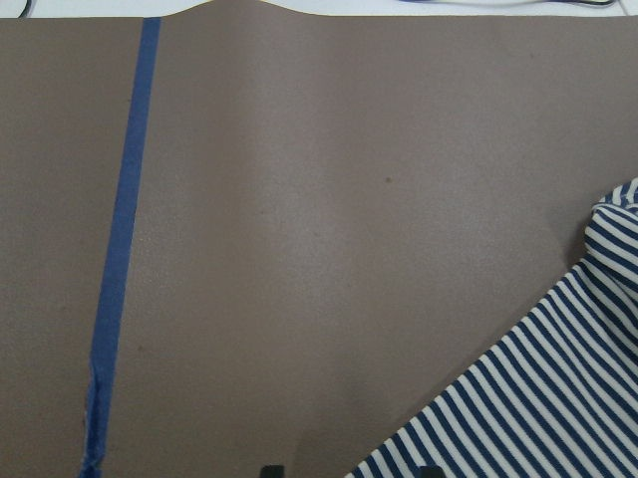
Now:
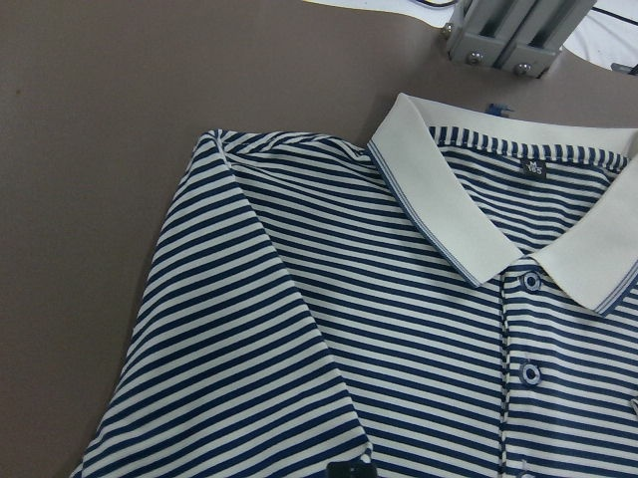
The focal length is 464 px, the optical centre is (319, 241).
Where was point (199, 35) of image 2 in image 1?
[523, 74]
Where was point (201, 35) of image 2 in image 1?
[525, 74]
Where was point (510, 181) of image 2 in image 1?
out of view
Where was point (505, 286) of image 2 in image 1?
out of view
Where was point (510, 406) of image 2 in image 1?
out of view
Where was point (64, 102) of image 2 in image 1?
[438, 179]
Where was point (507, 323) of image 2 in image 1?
out of view
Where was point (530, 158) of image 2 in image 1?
out of view
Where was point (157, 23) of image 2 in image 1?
[473, 72]
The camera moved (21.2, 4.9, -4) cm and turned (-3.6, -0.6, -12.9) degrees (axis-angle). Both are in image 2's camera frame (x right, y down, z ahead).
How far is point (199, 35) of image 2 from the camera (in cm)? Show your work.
Same point in image 1: (523, 74)
Lens distortion: small
Corrected for the turn = (523, 74) rotated by (3.6, 0.6, 12.9) degrees = (570, 92)
Disparity in x = 570 - 199 = 371 px
Pixels from centre = 570 - 319 = 251 px
Depth = (focal length * move right - pixels from centre * move ahead) / disparity = (464 * 21.2 - 251 * (-4)) / 371 = (9836.8 - (-1004)) / 371 = 10840.8 / 371 = 29.2 cm
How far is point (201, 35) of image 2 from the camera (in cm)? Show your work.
Same point in image 1: (525, 74)
Lens distortion: small
Corrected for the turn = (525, 74) rotated by (3.6, 0.6, 12.9) degrees = (572, 92)
Disparity in x = 572 - 201 = 371 px
Pixels from centre = 572 - 319 = 253 px
Depth = (focal length * move right - pixels from centre * move ahead) / disparity = (464 * 21.2 - 253 * (-4)) / 371 = (9836.8 - (-1012)) / 371 = 10848.8 / 371 = 29.2 cm
